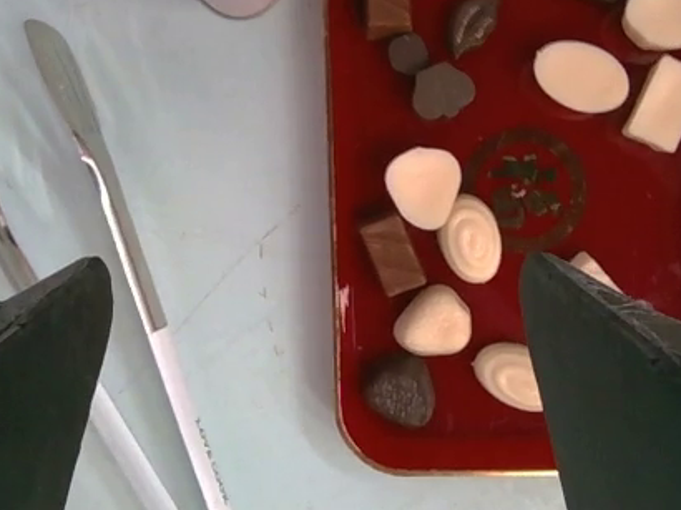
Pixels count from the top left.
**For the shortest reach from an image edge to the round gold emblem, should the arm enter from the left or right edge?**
right

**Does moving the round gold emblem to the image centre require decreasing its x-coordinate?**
yes

